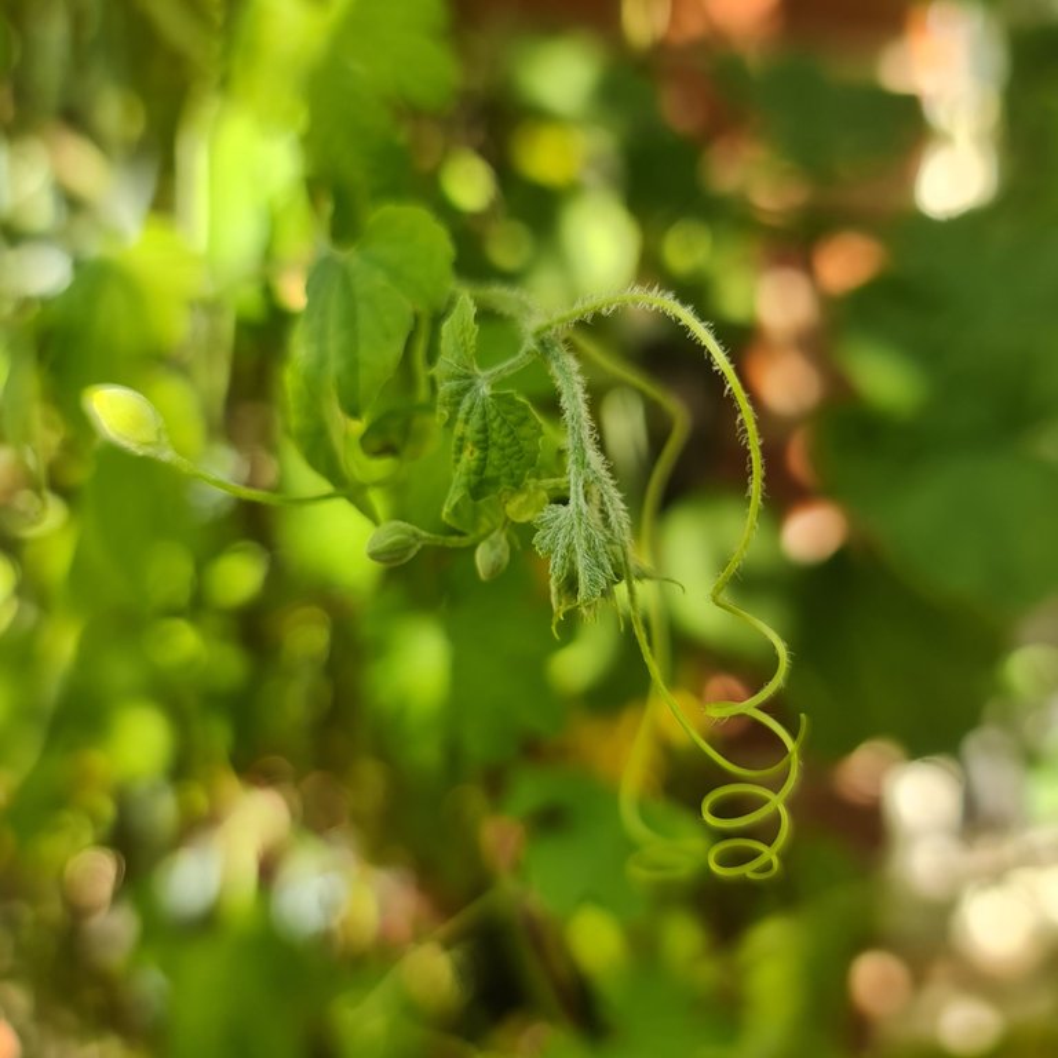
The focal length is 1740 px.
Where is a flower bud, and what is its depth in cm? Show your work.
Position in the image: (127, 419)
Endpoints: (86, 390), (168, 451)
Size in pixels = √((168 − 86)² + (451 − 390)²) = 102 px
True size ≈ 1.3 cm
Depth = focal length × true size ÷ size in pixels = 1740 × 1.3 ÷ 102 = 22.2 cm
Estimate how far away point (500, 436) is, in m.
0.190
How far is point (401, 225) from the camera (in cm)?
22.4
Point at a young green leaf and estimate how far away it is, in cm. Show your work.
Position in the image: (481, 416)
Endpoints: (459, 298), (500, 491)
Size in pixels = √((500 − 459)² + (491 − 298)²) = 197 px
True size ≈ 2.2 cm
Depth = focal length × true size ÷ size in pixels = 1740 × 2.2 ÷ 197 = 19.4 cm
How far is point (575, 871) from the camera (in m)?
0.281
